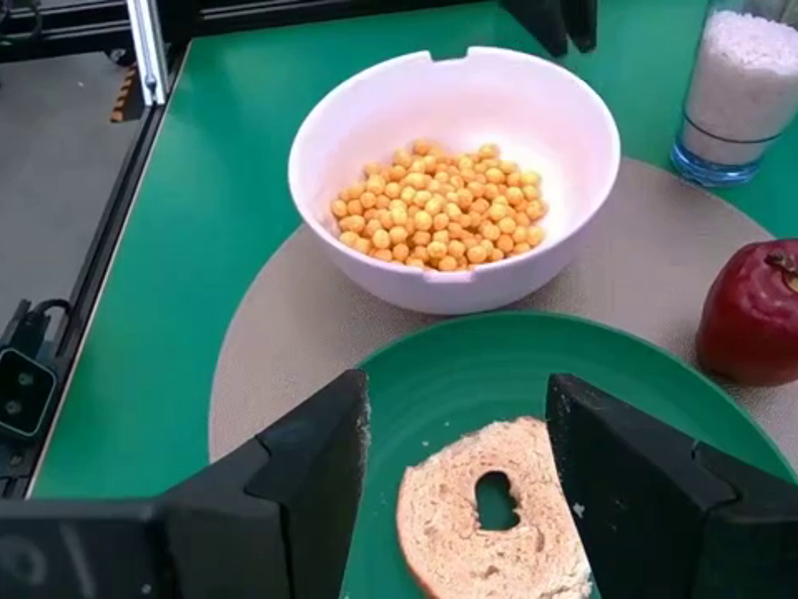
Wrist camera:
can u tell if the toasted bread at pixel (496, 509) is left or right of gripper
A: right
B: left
A: right

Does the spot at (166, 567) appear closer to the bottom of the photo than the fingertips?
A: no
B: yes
B: yes

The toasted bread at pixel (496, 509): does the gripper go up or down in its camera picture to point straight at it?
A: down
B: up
A: down

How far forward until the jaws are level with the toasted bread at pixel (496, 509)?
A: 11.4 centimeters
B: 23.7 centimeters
A: 11.4 centimeters

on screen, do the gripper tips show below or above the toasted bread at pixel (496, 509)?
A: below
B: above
B: above

